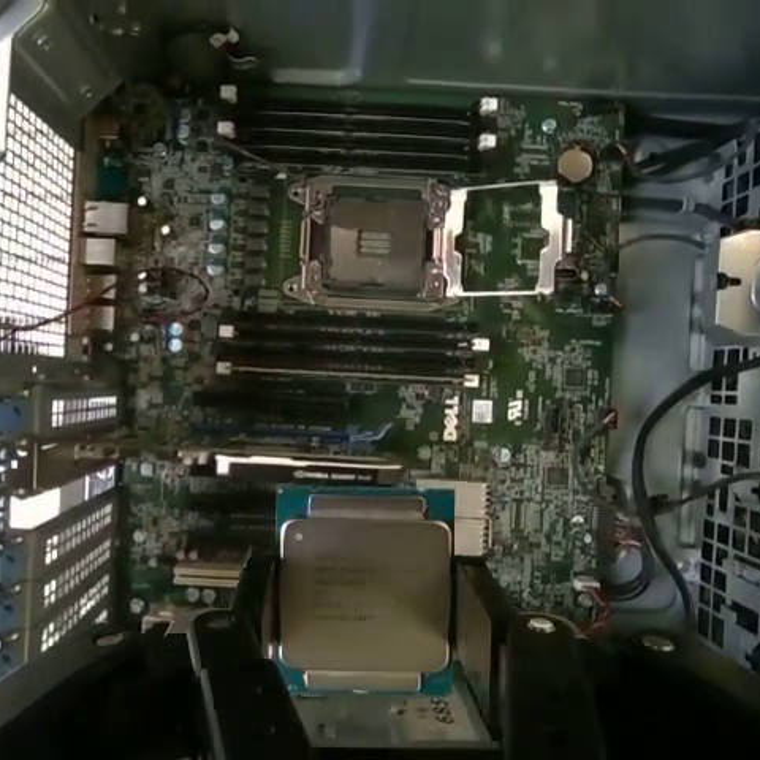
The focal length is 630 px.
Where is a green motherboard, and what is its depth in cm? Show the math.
Location: (372, 304)
Edge pixels: (119, 351), (610, 356)
Span in the image = √((610 − 119)² + (356 − 351)²) = 491 px
Actual span ≈ 28.9 cm
Depth = focal length × actual span / span in the image = 630 × 28.9 / 491 = 37.1 cm
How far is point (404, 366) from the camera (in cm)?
36.5
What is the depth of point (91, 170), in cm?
34.5
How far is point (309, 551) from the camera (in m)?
0.157
